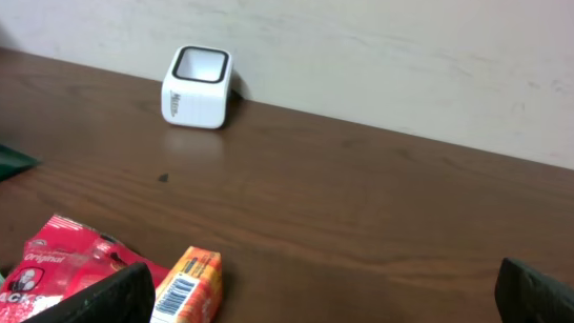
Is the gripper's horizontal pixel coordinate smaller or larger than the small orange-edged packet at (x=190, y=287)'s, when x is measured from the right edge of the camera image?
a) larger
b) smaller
b)
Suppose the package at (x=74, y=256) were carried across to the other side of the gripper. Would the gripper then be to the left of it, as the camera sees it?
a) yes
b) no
a)
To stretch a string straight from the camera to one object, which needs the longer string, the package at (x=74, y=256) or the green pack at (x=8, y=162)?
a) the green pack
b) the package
a)
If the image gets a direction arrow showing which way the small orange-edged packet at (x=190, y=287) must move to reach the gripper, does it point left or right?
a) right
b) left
a)
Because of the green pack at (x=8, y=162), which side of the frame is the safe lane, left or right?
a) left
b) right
b)
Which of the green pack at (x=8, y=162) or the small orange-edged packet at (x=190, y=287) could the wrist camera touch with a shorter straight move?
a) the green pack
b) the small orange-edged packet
b)
